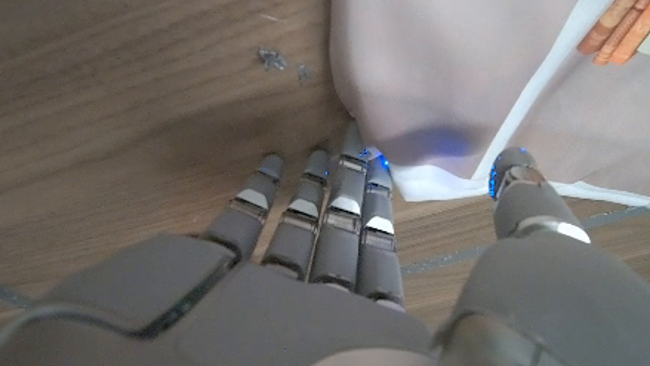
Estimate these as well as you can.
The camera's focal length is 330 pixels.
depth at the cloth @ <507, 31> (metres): 0.130
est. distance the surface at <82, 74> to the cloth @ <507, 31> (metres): 0.178
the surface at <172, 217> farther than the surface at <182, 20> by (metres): 0.079
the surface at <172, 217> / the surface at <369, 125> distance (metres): 0.142
